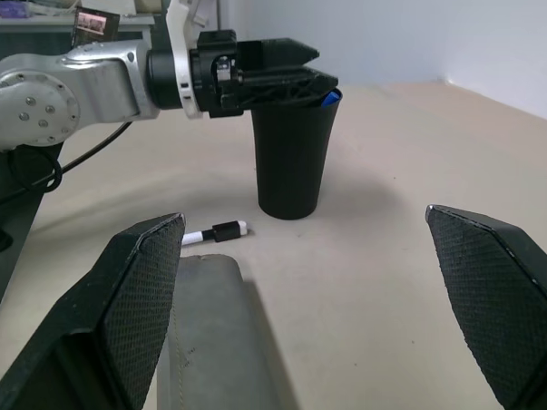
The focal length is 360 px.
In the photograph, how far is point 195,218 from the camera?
0.346 meters

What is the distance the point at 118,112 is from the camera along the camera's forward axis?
0.275 metres

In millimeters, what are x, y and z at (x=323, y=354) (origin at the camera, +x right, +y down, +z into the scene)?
(32, 95, 229)

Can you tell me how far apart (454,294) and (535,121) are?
2.218ft

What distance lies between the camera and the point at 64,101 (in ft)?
0.840

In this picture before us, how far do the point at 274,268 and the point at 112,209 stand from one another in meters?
0.177

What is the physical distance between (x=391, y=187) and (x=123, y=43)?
299mm

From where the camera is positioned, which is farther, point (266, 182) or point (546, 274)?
point (266, 182)

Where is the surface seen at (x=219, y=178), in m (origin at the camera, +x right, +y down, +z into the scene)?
(-0.062, -0.031, 0.410)

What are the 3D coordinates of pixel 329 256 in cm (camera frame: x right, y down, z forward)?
(4.8, 4.3, 30.6)

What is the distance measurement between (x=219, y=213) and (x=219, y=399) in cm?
20.3

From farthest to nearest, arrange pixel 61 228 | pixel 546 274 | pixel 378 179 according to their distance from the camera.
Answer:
1. pixel 378 179
2. pixel 61 228
3. pixel 546 274

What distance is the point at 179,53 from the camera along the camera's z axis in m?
0.253

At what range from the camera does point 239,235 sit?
0.320 metres

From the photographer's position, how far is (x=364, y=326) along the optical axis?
9.75 inches

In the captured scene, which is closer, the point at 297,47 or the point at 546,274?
the point at 546,274

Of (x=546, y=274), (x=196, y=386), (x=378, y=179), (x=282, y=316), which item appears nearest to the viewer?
(x=546, y=274)

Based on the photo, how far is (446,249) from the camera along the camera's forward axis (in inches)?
3.62

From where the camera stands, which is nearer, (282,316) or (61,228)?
(282,316)

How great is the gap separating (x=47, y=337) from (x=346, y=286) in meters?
0.244

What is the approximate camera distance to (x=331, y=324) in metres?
0.248

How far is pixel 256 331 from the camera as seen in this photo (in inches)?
8.40

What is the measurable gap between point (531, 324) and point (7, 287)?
1.062 feet
